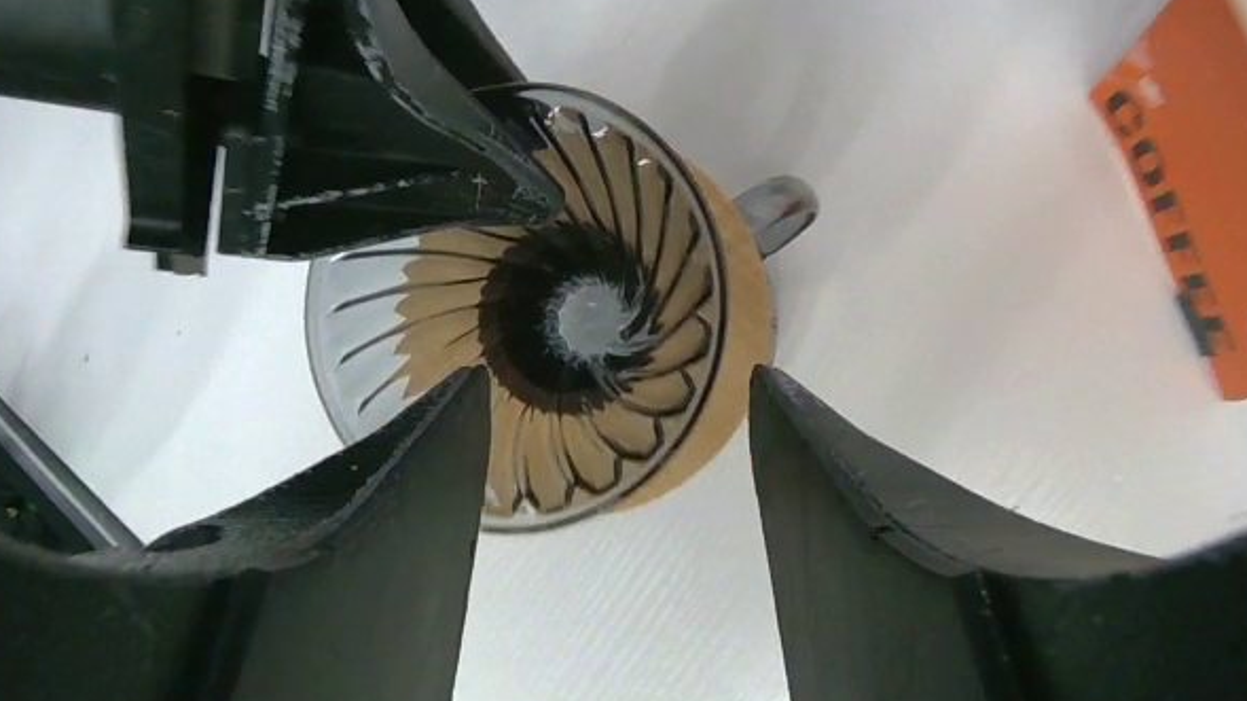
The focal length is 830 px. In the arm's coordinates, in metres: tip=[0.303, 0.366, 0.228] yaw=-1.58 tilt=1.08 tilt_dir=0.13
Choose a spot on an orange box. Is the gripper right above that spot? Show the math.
Orange box: at (1195, 104)
Spot straight below the gripper: (747, 411)
Offset right in the picture ≈ 0.144 m
Offset up in the picture ≈ 0.086 m
Picture right, in the arm's axes = (cos(yaw), sin(yaw)) = (cos(-1.58), sin(-1.58)) = (-0.009, -1.000)
Picture up, in the arm's axes = (-sin(yaw), cos(yaw)) = (1.000, -0.009)
Move = offset right × picture right + offset up × picture up = 0.144 × (-0.009, -1.000) + 0.086 × (1.000, -0.009) = (0.085, -0.145) m
Goal = tip + move = (0.303, 0.366) + (0.085, -0.145) = (0.388, 0.221) m
Distance to move = √(0.085² + (-0.145)²) = 0.168 m
Lined up (within 0.02 m)? 0.168 ≥ 0.02, so no
